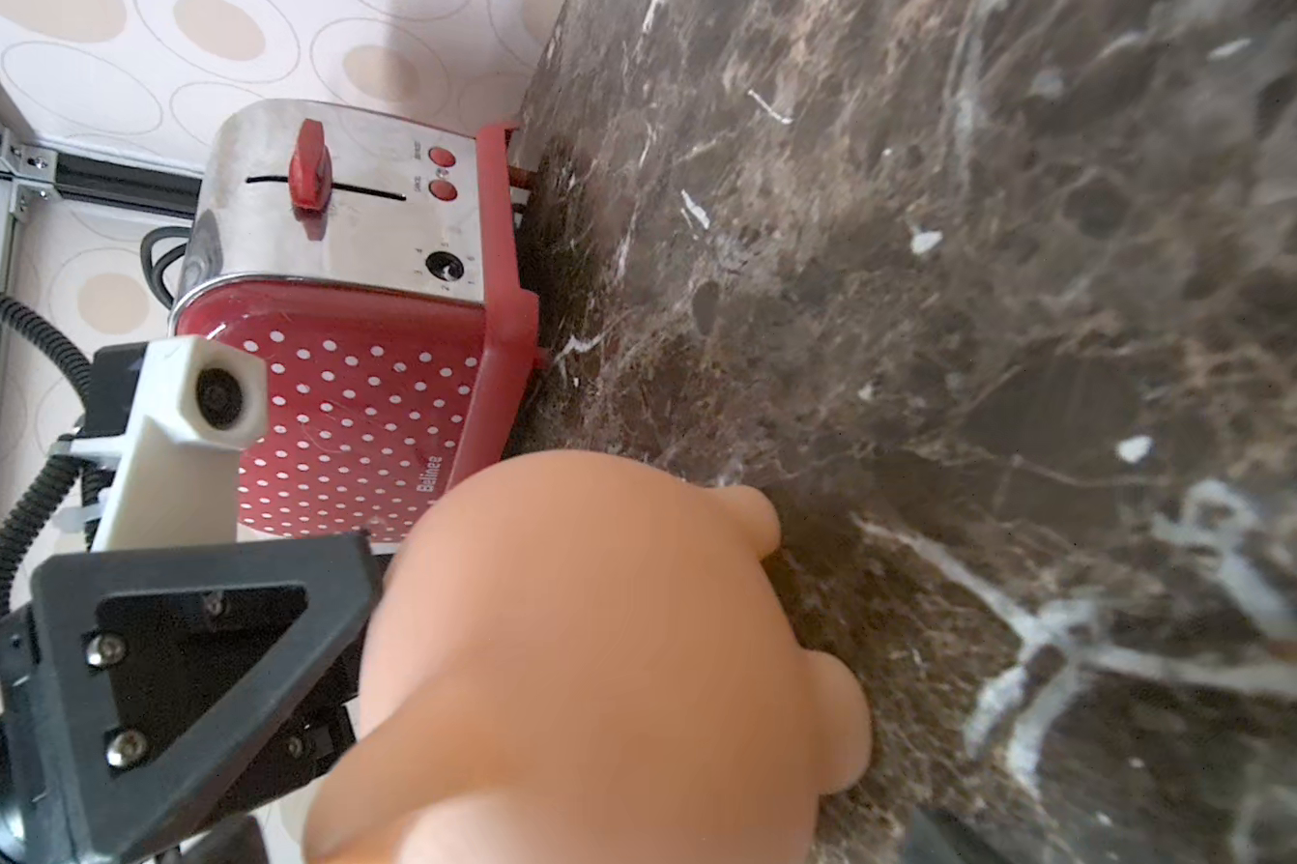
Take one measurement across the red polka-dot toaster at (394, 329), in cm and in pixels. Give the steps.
Real size ≈ 17.7 cm
Edge pixels: (175, 305), (536, 346)
Size in the image = √((536 − 175)² + (346 − 305)²) = 363 px
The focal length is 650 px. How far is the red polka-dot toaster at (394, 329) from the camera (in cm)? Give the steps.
Depth = focal length × real size ÷ size in the image = 650 × 17.7 ÷ 363 = 31.7 cm
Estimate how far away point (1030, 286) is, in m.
0.113
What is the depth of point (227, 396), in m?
0.220
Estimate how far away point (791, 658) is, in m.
0.125
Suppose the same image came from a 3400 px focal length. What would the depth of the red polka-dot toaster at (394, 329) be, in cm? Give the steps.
Depth = focal length × real size ÷ size in the image = 3400 × 17.7 ÷ 363 = 165.8 cm
